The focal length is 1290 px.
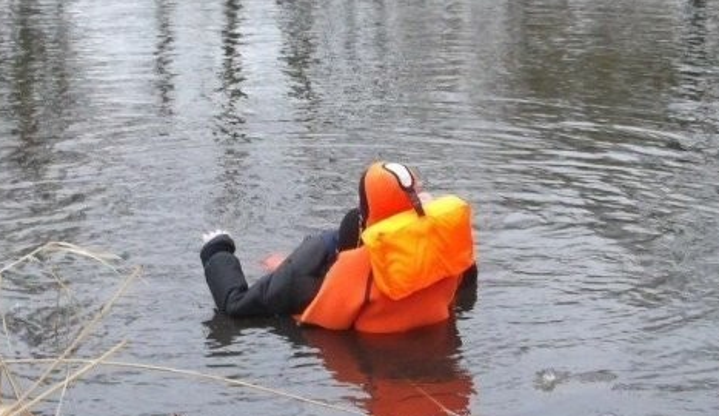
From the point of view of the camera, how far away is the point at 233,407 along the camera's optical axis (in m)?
5.42

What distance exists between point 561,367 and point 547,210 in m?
2.22

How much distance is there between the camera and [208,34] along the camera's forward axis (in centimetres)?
1315

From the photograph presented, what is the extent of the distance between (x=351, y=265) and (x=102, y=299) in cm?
136

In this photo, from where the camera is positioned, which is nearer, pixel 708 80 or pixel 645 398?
pixel 645 398

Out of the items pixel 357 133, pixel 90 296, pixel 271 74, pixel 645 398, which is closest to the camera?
pixel 645 398

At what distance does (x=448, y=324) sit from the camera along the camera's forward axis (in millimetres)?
6344

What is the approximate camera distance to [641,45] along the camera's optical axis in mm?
12520

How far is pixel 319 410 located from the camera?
544 cm

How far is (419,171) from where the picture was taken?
869cm

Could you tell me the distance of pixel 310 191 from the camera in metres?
8.24

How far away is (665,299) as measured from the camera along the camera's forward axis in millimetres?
6492

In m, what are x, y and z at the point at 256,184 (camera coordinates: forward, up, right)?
(8.35, 0.15, -0.67)

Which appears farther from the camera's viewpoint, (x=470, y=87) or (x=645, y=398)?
(x=470, y=87)

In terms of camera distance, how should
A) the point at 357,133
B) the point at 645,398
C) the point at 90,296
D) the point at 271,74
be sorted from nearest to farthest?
the point at 645,398, the point at 90,296, the point at 357,133, the point at 271,74

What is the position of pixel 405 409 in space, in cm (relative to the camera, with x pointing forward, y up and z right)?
(548, -85, 20)

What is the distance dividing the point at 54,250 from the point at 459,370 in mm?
2425

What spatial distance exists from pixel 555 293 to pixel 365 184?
1282 mm

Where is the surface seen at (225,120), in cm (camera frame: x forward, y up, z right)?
(978, 66, -101)

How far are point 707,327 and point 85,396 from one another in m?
2.92

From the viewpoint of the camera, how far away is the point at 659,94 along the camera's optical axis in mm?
10621

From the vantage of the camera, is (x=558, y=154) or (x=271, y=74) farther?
(x=271, y=74)

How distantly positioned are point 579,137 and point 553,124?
442 mm
